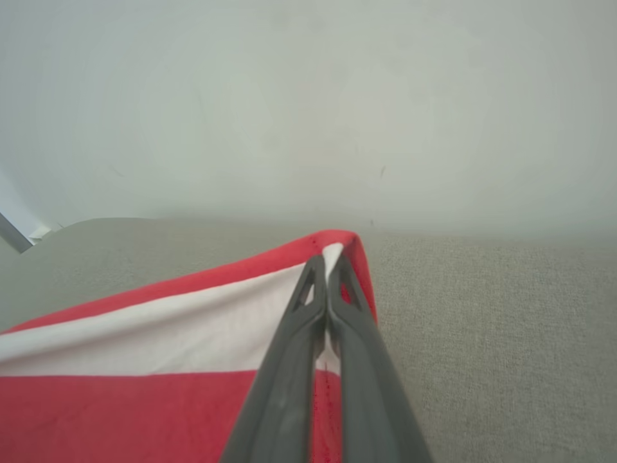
Q: Tell me the distance from the viewpoint to the spot at 494,188. Give it in millimetres. Number only.
A: 390
Q: In terms of distance to the camera, which is greater: the spot at 317,40 or the spot at 483,273?
A: spot at 317,40
Q: the camera and the spot at 288,85 less than 200 mm apart? (yes/no)
A: no
Q: Depth reading at the spot at 63,127, in millimetres? Number only.
A: 725
Q: In terms of distance from the camera, does the spot at 378,242 exceed the spot at 96,195? (yes/no)
A: no
